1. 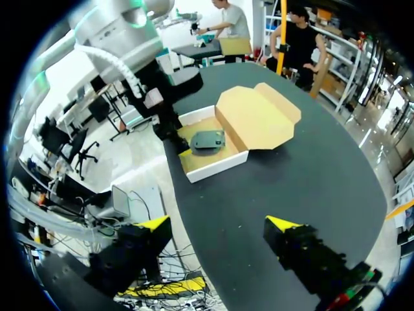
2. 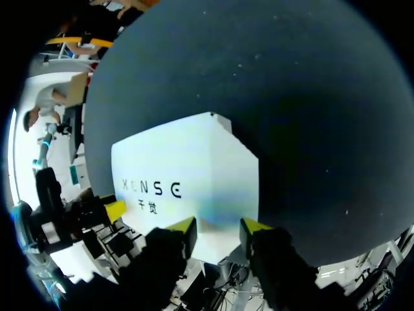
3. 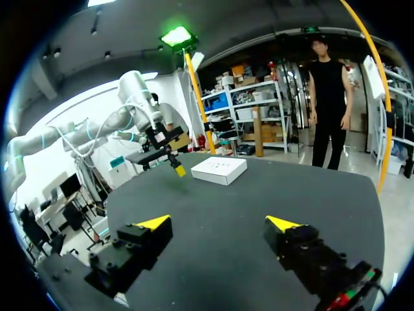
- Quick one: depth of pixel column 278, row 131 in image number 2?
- 118 mm from the camera.
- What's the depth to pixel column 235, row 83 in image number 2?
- Around 125 mm.
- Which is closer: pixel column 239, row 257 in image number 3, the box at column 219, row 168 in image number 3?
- Pixel column 239, row 257 in image number 3 is closer.
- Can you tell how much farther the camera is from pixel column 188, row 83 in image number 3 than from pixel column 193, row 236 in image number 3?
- My estimate is 3136 mm.
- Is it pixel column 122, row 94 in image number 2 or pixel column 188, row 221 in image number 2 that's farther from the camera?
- Pixel column 122, row 94 in image number 2 is more distant.
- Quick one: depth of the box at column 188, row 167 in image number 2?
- Close to 114 mm.
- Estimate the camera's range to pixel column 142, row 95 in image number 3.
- Somewhere near 348 mm.
